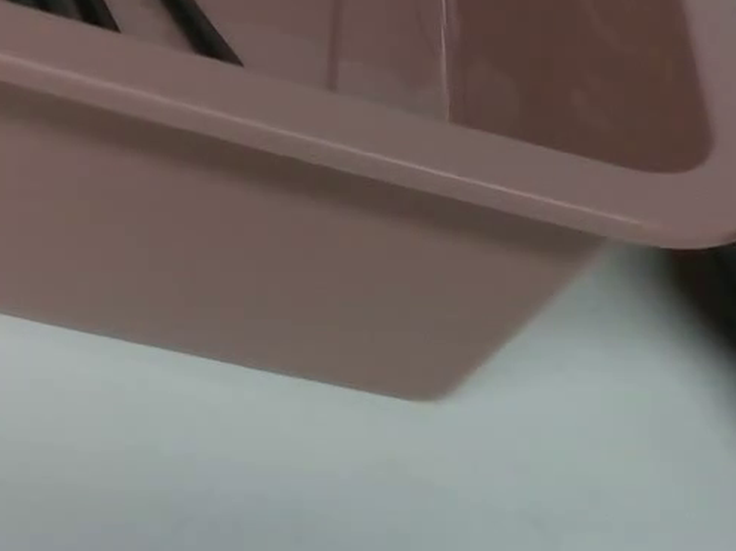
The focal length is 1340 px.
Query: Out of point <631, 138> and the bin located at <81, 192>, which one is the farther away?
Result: point <631, 138>
